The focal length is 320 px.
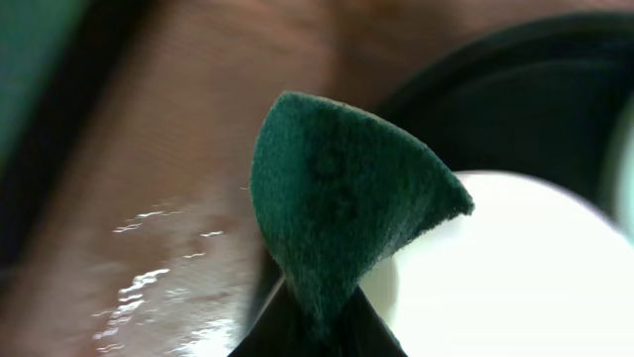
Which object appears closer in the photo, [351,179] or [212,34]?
[351,179]

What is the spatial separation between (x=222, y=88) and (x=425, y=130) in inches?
3.78

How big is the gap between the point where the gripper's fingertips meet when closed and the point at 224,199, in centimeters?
6.5

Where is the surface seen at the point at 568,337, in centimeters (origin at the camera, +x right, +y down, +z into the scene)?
(11.8, 7.5, 15.1)

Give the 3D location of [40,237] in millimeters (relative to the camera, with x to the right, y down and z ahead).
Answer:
(-115, 24, 131)

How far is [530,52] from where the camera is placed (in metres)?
0.159

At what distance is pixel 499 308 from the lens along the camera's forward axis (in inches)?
5.72

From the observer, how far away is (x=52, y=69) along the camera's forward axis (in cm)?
13.3

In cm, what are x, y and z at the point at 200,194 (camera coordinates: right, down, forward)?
(-5.1, 0.7, 13.9)

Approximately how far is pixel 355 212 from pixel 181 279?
0.319ft

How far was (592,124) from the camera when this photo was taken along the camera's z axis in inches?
6.33

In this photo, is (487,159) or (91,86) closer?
(91,86)

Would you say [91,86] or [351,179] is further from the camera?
[91,86]

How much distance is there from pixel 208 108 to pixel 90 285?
0.089m

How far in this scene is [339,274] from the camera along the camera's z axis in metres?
0.074

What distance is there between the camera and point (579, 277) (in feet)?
0.488

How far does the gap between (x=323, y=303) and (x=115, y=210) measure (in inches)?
4.25

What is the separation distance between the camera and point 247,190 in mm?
142

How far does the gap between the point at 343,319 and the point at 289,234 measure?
0.075 feet

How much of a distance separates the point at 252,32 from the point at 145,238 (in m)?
0.102

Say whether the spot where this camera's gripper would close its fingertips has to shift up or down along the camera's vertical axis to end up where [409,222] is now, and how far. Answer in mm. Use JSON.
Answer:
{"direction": "up", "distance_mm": 22}

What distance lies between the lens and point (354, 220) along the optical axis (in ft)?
0.251

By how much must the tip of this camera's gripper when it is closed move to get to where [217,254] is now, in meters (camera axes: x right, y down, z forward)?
(-0.043, -0.001, 0.044)

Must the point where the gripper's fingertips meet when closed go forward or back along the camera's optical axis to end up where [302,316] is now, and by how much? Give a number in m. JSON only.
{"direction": "back", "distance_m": 0.022}

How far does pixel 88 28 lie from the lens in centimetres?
13.5
